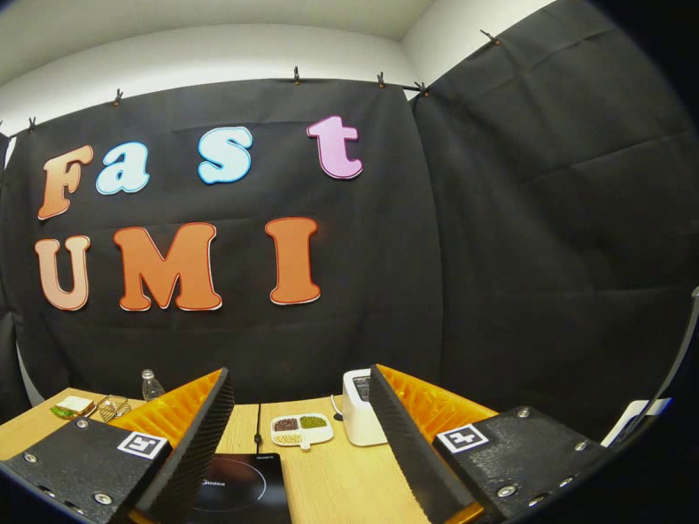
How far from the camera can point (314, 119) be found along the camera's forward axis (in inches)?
39.38

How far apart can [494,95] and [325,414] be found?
1353 mm

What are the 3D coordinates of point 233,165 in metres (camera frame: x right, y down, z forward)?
(-0.398, -0.385, 0.890)

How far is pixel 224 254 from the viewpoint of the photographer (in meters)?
0.877

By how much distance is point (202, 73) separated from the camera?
92.0cm

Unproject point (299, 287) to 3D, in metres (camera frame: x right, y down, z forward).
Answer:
(-0.170, 0.099, 0.959)

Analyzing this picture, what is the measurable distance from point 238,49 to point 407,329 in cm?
169.6

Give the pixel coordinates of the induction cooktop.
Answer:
(244,497)

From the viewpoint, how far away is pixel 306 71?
109.7 centimetres

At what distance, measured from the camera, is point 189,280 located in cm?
83.5

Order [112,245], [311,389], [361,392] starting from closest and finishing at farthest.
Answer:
[361,392]
[112,245]
[311,389]

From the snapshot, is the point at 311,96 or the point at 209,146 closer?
the point at 209,146

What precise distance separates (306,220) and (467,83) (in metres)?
0.949

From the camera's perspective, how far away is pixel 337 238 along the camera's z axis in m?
1.007

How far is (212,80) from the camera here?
93.9 centimetres

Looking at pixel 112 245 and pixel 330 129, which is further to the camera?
pixel 330 129

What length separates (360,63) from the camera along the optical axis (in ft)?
4.083

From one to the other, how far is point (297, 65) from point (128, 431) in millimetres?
1557
